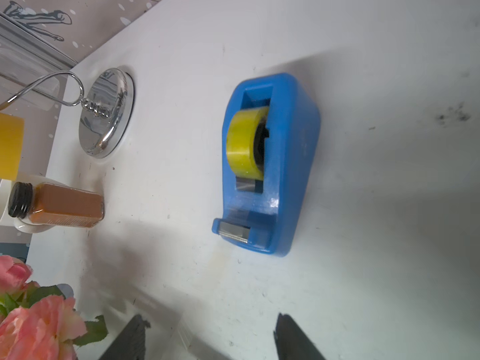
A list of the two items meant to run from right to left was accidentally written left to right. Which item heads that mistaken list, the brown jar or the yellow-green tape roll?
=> the brown jar
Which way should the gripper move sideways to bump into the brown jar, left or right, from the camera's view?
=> left
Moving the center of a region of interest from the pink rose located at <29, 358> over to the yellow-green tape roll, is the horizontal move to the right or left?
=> right
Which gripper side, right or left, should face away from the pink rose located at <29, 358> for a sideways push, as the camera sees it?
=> right
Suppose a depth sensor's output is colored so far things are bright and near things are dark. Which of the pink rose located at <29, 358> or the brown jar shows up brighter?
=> the brown jar
